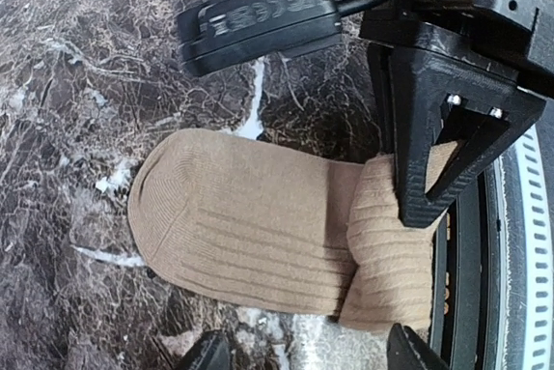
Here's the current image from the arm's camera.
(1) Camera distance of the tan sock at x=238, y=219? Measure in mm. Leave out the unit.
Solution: 147
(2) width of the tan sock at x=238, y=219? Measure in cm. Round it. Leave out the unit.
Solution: 8
